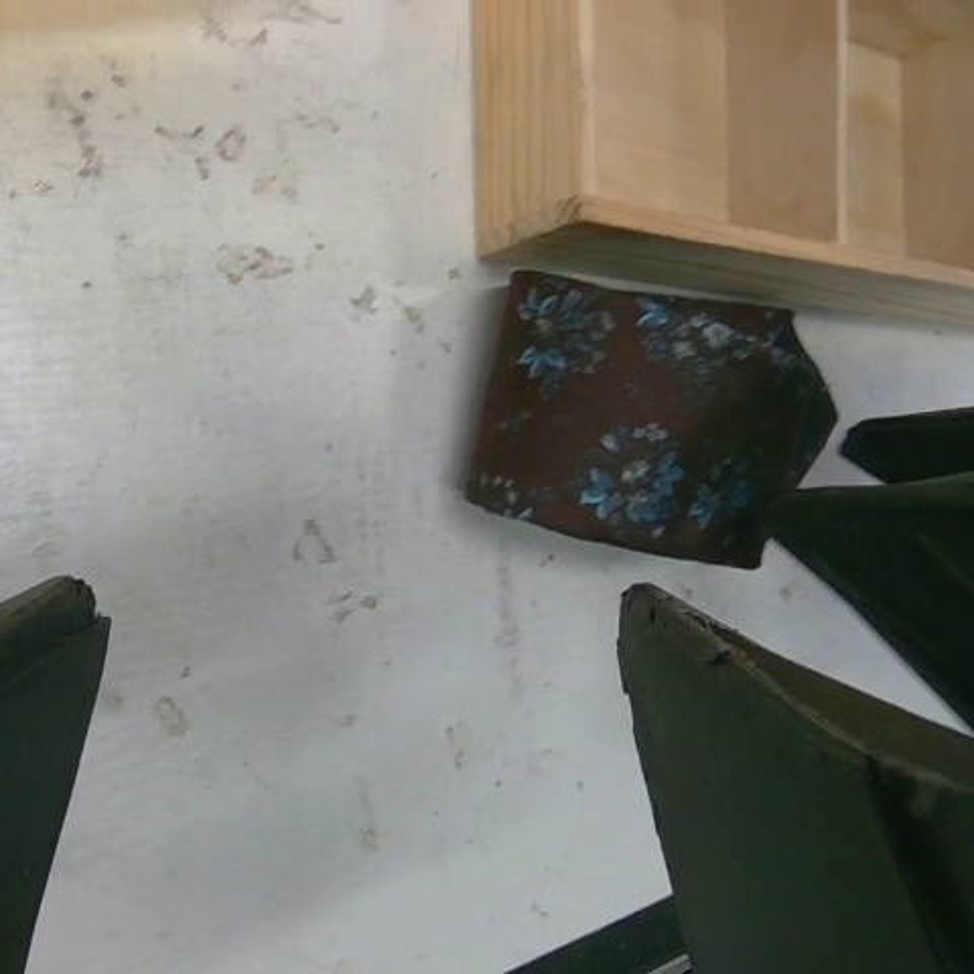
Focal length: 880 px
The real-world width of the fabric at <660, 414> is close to 0.069 metres.
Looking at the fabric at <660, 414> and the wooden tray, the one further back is the wooden tray.
